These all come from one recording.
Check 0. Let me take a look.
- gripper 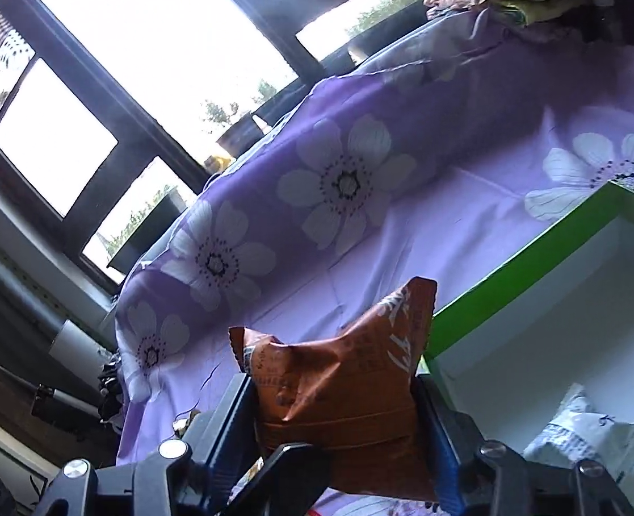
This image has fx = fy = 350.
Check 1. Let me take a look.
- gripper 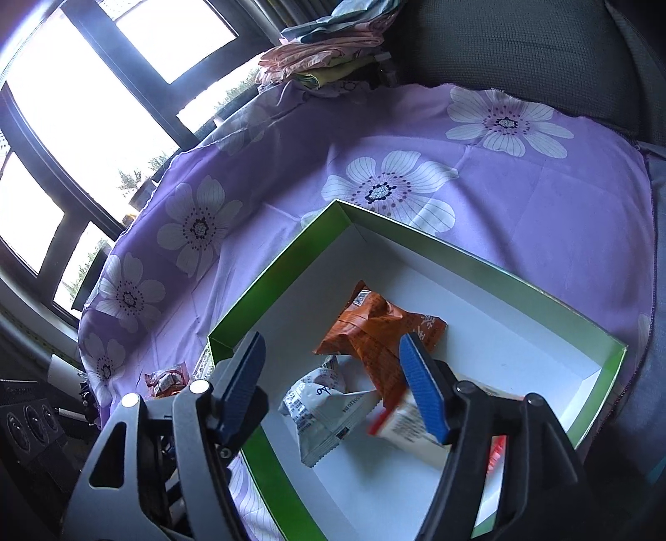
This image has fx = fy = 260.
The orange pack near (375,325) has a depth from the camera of 0.176 m.
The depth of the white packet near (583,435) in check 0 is 0.118 m.
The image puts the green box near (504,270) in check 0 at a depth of 0.215 m.
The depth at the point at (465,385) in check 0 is 0.239 m.
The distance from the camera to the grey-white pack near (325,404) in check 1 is 0.159 m.
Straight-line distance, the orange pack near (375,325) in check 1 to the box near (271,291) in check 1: 0.125 m.
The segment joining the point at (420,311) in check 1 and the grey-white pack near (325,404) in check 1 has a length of 0.110 m.
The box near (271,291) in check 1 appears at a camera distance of 0.256 m.
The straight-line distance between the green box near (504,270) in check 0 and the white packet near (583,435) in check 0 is 0.125 m.
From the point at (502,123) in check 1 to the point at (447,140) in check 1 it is 0.123 m.
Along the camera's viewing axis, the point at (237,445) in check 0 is 0.082 m out.
